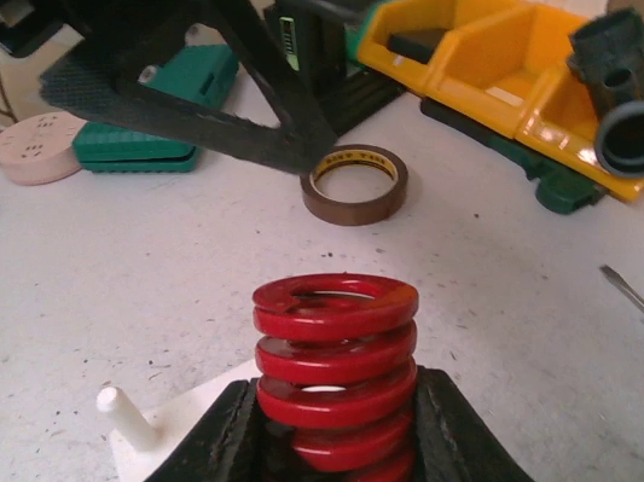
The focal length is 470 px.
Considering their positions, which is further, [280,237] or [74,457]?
[280,237]

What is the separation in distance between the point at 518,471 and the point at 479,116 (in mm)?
454

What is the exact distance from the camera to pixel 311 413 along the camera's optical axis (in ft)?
0.257

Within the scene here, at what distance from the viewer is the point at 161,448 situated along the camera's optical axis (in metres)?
0.271

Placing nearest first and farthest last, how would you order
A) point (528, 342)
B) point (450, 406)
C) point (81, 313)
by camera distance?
point (450, 406)
point (528, 342)
point (81, 313)

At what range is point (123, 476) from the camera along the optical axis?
0.869 ft

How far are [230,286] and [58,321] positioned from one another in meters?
0.133

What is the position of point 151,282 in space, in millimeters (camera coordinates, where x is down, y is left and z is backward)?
(33, 138, -382)

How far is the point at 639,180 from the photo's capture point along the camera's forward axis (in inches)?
14.58

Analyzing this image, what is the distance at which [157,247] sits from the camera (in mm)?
410

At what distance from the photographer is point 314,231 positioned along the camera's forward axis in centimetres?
41.1

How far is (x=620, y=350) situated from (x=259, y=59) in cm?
30.3

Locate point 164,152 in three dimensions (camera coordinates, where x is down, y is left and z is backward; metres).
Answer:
(-0.087, 0.154, -0.460)

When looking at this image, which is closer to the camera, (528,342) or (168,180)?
(528,342)

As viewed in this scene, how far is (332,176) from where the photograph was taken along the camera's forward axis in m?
0.460

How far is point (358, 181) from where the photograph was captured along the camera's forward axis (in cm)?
45.4

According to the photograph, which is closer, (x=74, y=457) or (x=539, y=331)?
(x=74, y=457)

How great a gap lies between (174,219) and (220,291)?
0.104 meters

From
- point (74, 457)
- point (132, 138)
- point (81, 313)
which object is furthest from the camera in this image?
point (132, 138)

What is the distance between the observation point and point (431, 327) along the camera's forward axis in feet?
1.097

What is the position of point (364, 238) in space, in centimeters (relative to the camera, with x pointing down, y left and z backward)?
(-0.2, -3.6, -40.1)

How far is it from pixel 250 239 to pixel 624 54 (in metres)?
0.341

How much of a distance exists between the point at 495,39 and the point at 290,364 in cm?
54.0
